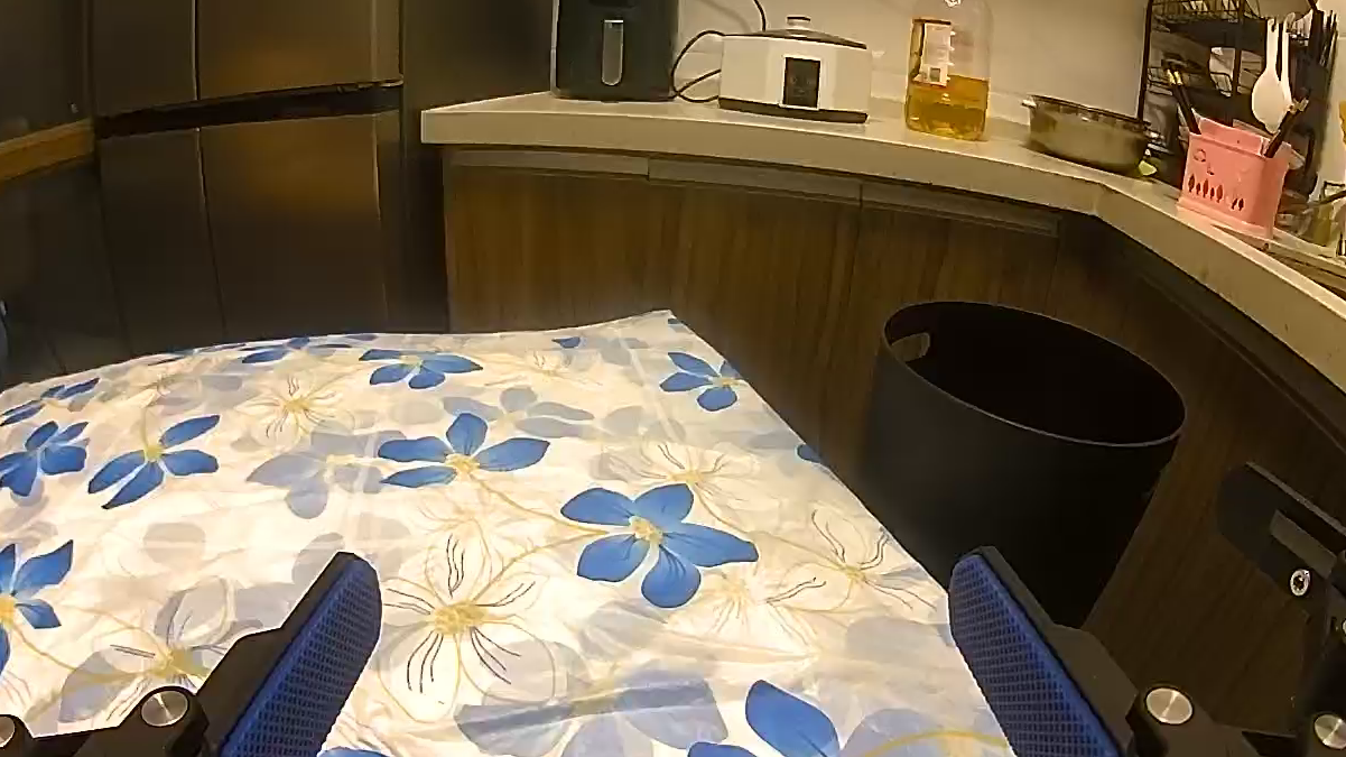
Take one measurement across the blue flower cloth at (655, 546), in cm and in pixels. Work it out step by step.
Real span ≈ 8.7 cm
Endpoints: (582, 550), (748, 542)
Span in pixels = √((748 - 582)² + (550 - 542)²) = 166 px
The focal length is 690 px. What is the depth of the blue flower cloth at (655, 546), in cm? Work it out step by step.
Depth = focal length · real span / span in pixels = 690 · 8.7 / 166 = 36.2 cm
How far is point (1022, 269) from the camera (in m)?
0.90
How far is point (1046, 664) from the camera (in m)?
0.08
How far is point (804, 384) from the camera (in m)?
1.03
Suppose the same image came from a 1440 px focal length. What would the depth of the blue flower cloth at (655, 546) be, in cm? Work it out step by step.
Depth = focal length · real span / span in pixels = 1440 · 8.7 / 166 = 75.5 cm
